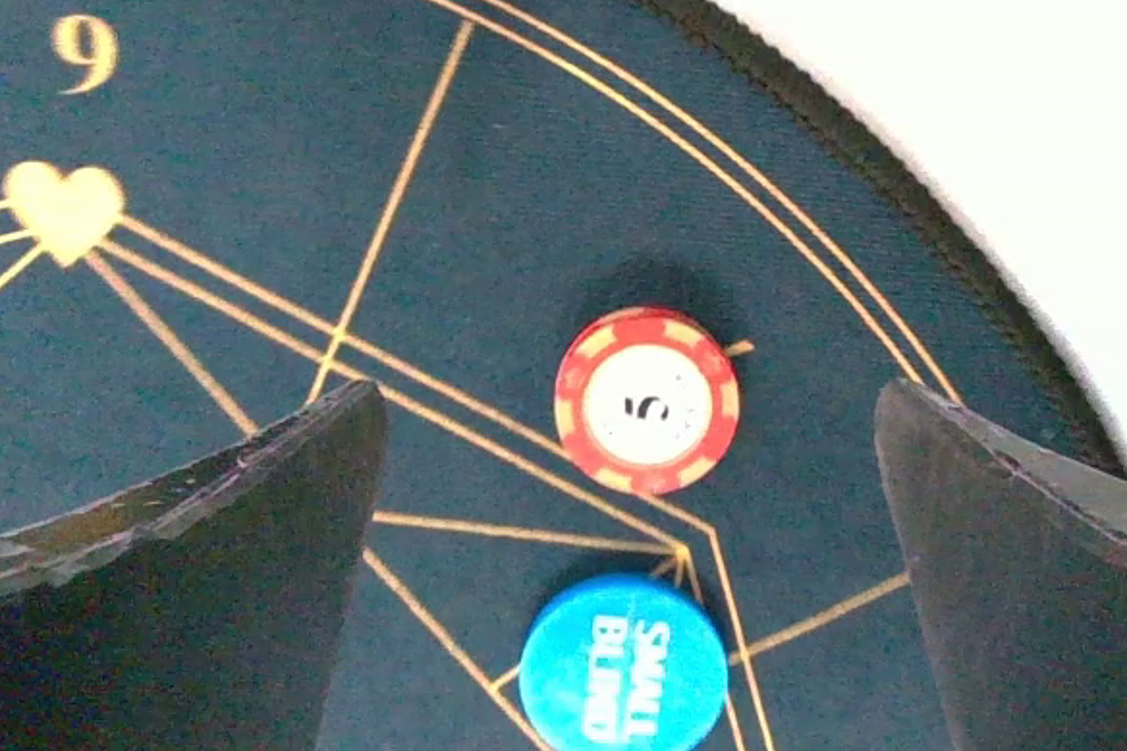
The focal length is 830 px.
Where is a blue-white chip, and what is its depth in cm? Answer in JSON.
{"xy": [626, 676], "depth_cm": 19.9}
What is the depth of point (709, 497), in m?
0.196
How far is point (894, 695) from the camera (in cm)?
20.7
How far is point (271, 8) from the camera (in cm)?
17.1
